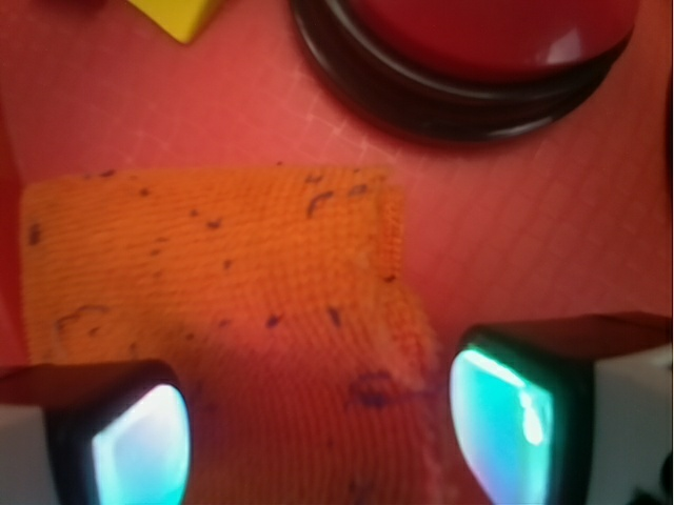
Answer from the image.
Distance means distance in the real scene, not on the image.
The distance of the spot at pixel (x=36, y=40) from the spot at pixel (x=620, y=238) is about 7.3 inches.
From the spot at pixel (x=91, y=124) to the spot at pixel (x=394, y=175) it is 3.5 inches.
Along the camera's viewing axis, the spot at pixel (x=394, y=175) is 3.7 inches out.
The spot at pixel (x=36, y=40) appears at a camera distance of 3.8 inches.
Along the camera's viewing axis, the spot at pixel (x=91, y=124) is 3.8 inches out.
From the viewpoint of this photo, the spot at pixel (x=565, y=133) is 3.5 inches away.
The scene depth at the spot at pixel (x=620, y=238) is 3.6 inches.
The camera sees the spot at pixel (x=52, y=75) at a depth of 3.8 inches.
